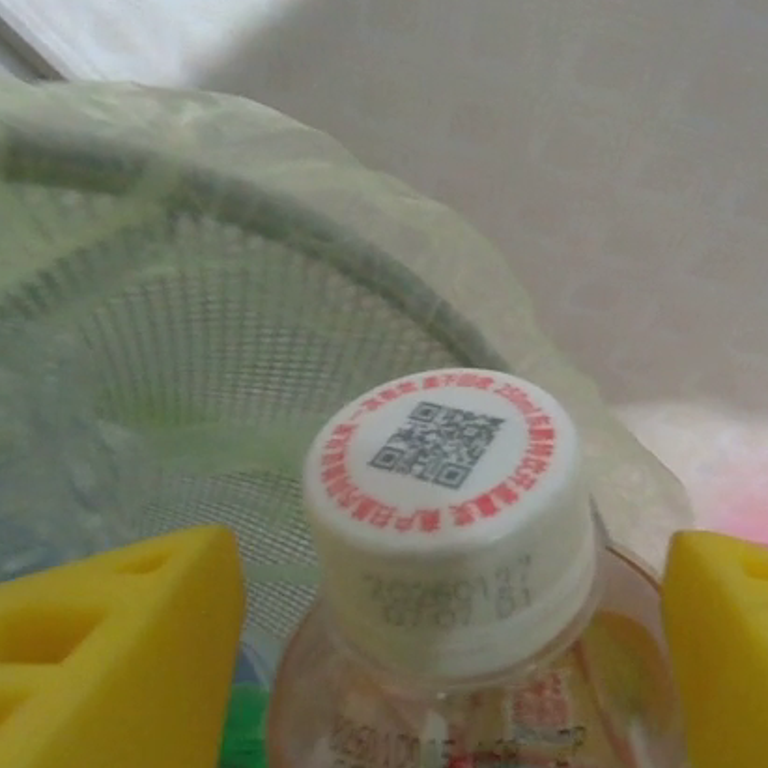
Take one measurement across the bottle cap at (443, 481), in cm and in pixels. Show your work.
True size ≈ 3.9 cm
Edge pixels: (423, 374), (480, 675)
Apparent size = √((480 - 423)² + (675 - 374)²) = 306 px
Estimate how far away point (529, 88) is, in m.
0.331
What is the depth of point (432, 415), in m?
0.095
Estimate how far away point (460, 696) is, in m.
0.088
